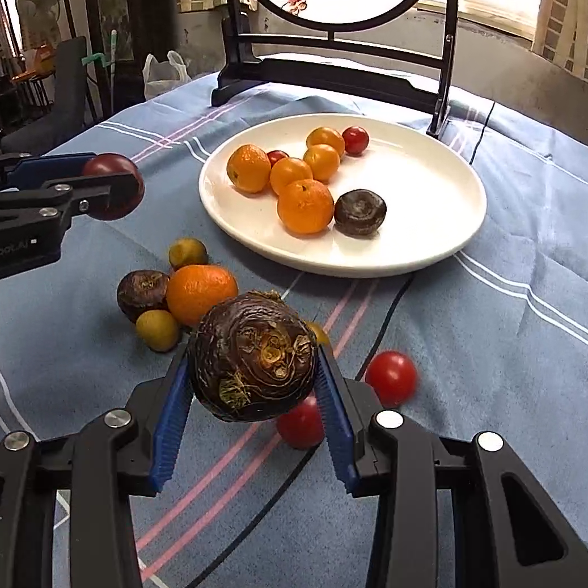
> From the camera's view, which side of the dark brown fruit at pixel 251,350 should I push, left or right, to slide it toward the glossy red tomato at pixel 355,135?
Left.
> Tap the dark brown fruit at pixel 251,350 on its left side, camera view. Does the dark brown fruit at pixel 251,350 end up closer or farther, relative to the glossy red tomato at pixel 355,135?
Closer.
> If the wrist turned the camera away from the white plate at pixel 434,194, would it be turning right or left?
Left.
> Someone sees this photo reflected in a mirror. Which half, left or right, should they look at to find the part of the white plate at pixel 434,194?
Left.
